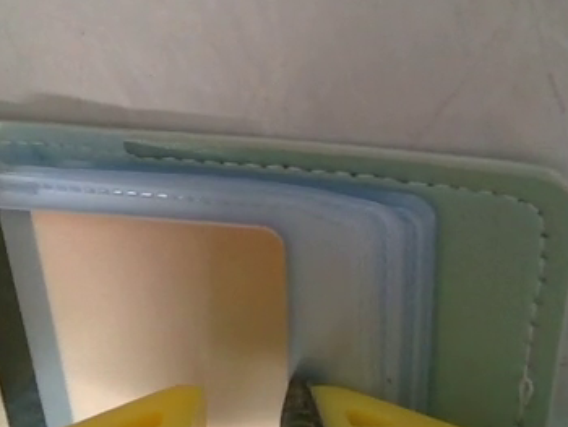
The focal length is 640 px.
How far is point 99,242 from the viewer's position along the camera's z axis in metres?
0.089

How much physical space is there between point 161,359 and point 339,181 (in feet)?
0.128

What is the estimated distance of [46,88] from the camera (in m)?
0.093

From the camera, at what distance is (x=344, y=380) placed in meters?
0.089

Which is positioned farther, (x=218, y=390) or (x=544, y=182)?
(x=218, y=390)

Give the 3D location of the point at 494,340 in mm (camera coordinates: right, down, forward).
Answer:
(26, 15, 81)

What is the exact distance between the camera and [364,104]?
77mm

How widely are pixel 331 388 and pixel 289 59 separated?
0.044m

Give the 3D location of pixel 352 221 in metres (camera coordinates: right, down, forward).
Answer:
(0.008, 0.001, 0.078)

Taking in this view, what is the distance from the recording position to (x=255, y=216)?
81 mm

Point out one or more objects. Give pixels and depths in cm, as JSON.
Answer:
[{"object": "pale orange credit card", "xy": [158, 306], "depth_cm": 9.1}, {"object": "card holder", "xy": [489, 257], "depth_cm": 7.7}]

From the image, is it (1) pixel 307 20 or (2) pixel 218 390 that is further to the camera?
(2) pixel 218 390

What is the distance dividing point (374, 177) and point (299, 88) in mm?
15

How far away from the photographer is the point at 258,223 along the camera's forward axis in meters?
0.081

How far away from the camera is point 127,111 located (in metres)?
0.090

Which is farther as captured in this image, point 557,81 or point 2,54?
point 2,54

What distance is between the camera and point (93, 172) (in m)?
0.089

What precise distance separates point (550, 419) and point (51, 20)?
0.086 metres
